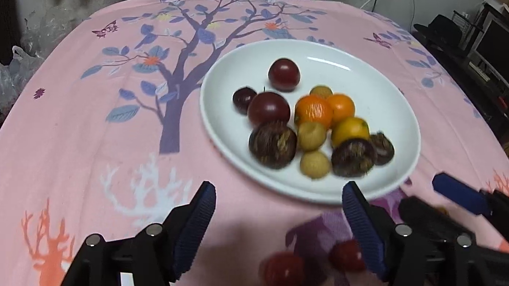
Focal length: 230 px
1. Judging by the photo, is the dark cherry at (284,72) more to the left or more to the right than the white plate at (380,101)?
left
2. Which direction on screen, down or up, brings the small tan fruit at (314,164) to the white plate at (380,101)?
up
3. Please state how far the small tan fruit at (314,164) has to travel left/right, up/down and forward/back, in directions relative to the camera, to get to the orange at (310,108). Report lengths in centimetres.
left 0.0; up 5.0; forward 2.2
